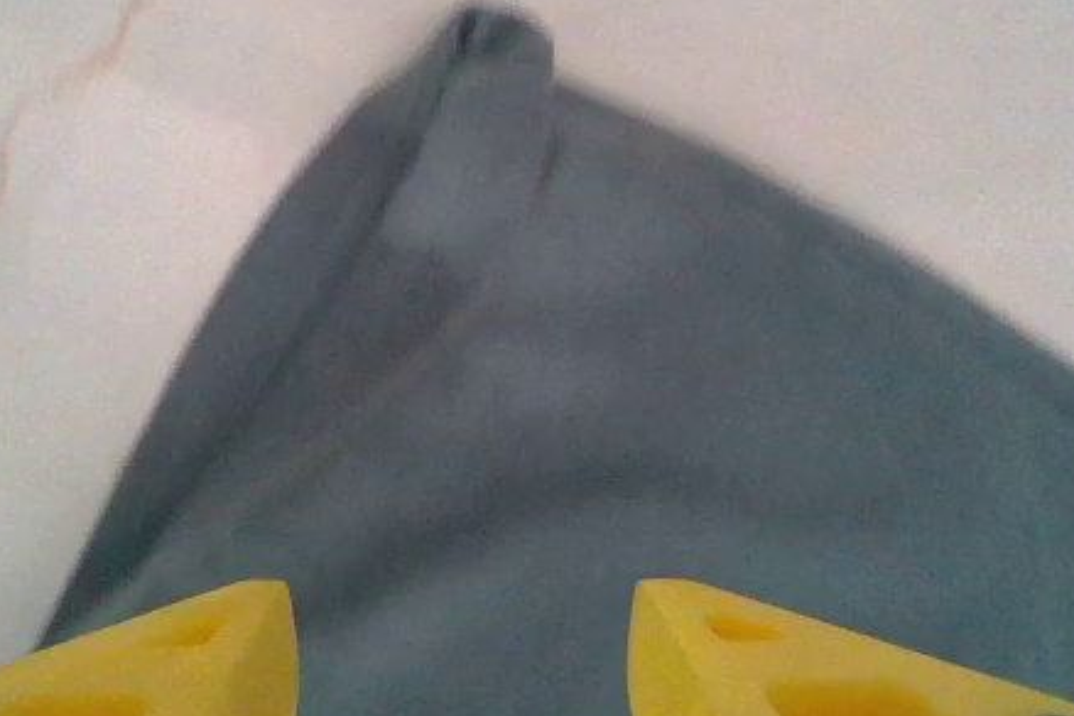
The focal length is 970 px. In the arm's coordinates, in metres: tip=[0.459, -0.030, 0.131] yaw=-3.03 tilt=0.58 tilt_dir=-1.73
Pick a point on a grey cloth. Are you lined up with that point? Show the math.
Grey cloth: pixel (530, 359)
Where the gripper would land: (372, 493)
Error right in the picture: about 0.034 m
Error up in the picture: about 0.027 m
Picture right, in the arm's axes = (cos(yaw), sin(yaw)) = (cos(-3.03), sin(-3.03)) = (-0.994, -0.111)
Picture up, in the arm's axes = (-sin(yaw), cos(yaw)) = (0.111, -0.994)
Move = error right * picture right + error up * picture up = 0.034 * (-0.994, -0.111) + 0.027 * (0.111, -0.994) = (-0.031, -0.031) m
New position = tip + move = (0.459, -0.030) + (-0.031, -0.031) = (0.428, -0.061) m
Length of the move = sqrt((-0.031)^2 + (-0.031)^2) = 0.044 m
Lined up (within 0.02 m)? 0.044 >= 0.02, so no
